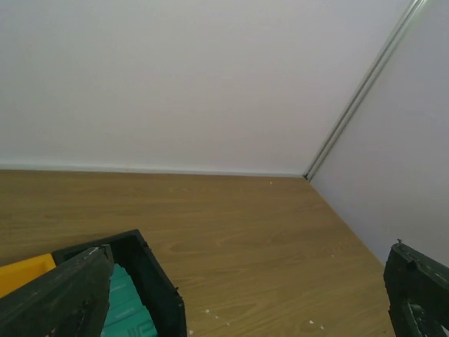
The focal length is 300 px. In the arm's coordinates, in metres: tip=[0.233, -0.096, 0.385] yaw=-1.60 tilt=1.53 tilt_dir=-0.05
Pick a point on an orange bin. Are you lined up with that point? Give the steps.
Orange bin: pixel (19, 273)
Spot straight below the gripper: below the image
Gap right in the image ≈ -0.158 m
Gap up in the image ≈ 0.181 m
Image right, in the arm's axes = (cos(yaw), sin(yaw)) = (cos(-1.60), sin(-1.60)) = (-0.029, -1.000)
Image up, in the arm's axes = (-sin(yaw), cos(yaw)) = (1.000, -0.029)
Move = gap right × image right + gap up × image up = -0.158 × (-0.029, -1.000) + 0.181 × (1.000, -0.029) = (0.186, 0.153) m
Target = tip + move = (0.233, -0.096) + (0.186, 0.153) = (0.419, 0.057) m
Length of the move = √(0.186² + 0.153²) = 0.241 m
Lined up (within 0.02 m)? 0.241 ≥ 0.02, so no
